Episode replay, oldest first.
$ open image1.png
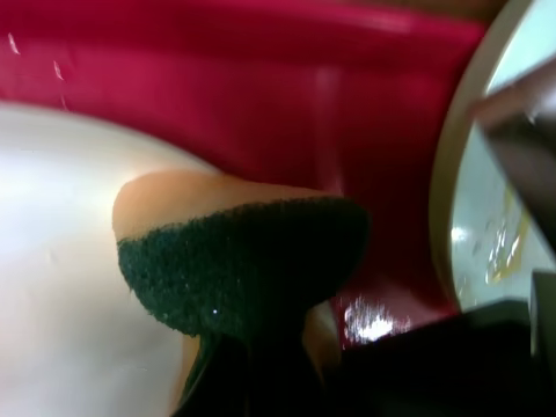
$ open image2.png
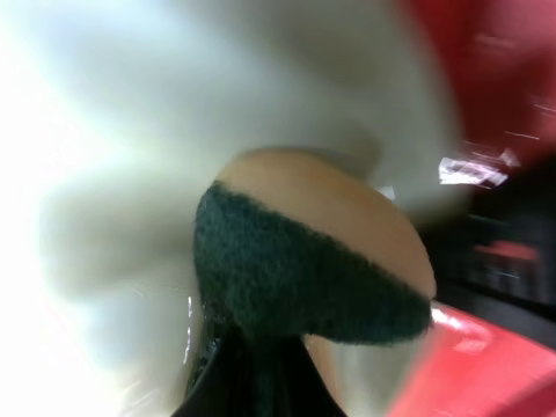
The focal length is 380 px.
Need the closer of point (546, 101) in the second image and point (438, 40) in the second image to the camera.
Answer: Point (438, 40) in the second image
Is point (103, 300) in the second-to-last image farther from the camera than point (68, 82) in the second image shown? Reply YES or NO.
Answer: YES
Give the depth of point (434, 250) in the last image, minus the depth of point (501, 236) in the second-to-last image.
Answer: -6.3 cm
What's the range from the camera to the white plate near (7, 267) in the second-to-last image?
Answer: 10.4 cm
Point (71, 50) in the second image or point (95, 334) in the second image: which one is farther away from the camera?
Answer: Point (95, 334) in the second image
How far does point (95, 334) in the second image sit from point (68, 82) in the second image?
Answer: 6.2 cm
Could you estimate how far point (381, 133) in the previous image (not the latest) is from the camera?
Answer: 14.0 cm
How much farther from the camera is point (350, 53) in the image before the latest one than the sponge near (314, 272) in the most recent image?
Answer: 3.7 cm
